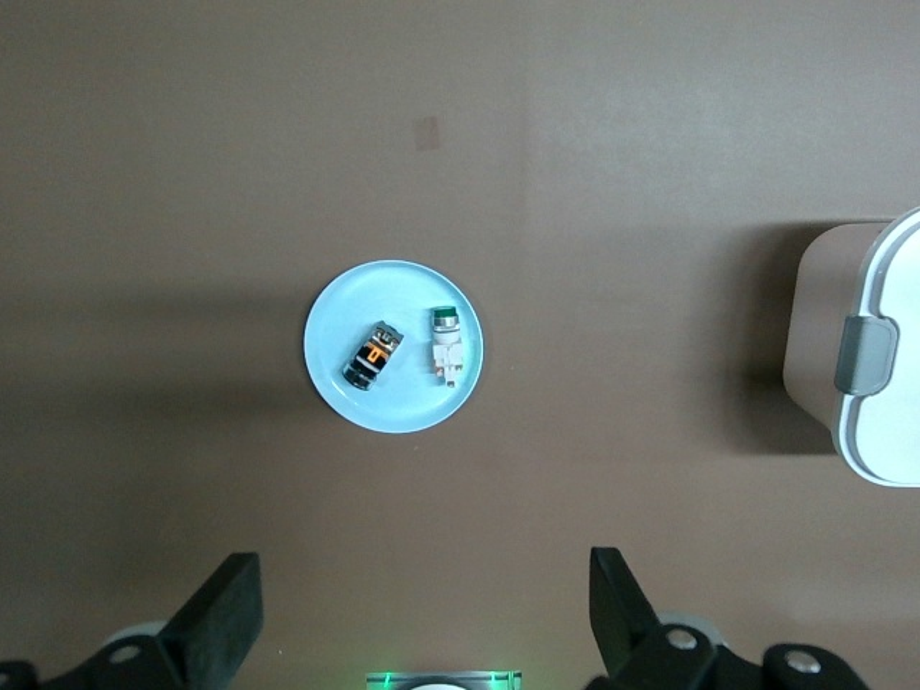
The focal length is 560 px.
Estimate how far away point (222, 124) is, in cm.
53.8
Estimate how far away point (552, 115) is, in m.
0.538
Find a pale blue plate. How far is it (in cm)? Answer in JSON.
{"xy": [397, 293], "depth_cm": 57.7}
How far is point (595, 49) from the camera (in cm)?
52.3
